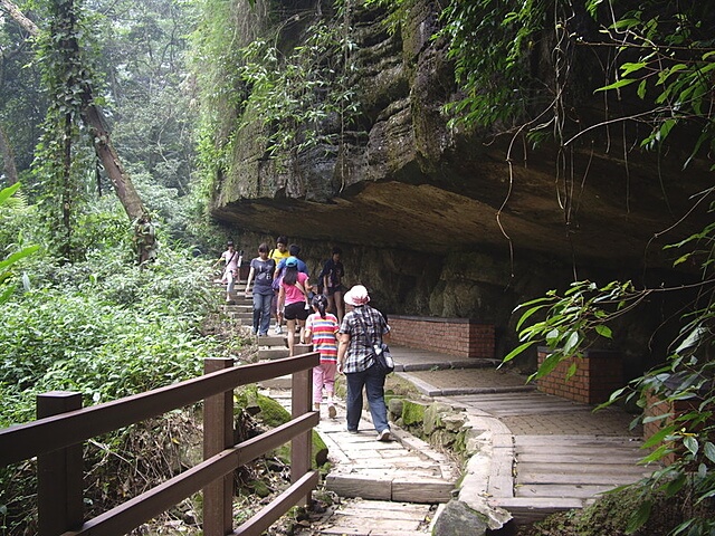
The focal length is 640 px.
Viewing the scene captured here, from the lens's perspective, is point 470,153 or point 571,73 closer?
point 571,73

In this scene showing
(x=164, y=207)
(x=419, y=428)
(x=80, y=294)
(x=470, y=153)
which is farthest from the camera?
(x=164, y=207)

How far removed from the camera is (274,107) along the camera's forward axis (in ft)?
33.8

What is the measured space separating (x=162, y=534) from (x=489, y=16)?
171 inches

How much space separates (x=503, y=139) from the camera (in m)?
5.72

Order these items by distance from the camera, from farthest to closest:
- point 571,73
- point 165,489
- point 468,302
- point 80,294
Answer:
1. point 468,302
2. point 80,294
3. point 571,73
4. point 165,489

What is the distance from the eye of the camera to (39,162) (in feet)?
46.6

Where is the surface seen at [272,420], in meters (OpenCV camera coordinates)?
(-0.80, 1.43, 5.97)

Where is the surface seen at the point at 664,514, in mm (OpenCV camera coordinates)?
(1714, 1377, 3562)

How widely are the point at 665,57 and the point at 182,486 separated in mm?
2677

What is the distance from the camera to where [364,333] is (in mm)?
6840

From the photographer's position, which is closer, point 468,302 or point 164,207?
point 468,302

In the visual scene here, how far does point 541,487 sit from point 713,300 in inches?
90.5

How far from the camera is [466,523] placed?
11.9ft

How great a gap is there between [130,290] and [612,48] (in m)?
8.68

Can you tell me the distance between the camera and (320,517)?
4.75 metres

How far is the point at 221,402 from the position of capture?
134 inches

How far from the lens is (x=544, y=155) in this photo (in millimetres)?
5668

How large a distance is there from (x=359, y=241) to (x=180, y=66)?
63.5ft

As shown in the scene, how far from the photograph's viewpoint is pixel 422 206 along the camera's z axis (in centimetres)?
925

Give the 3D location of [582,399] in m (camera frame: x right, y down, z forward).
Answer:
(2.79, 1.63, 7.91)

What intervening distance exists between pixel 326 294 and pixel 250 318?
300 centimetres

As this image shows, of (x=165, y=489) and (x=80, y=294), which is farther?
(x=80, y=294)
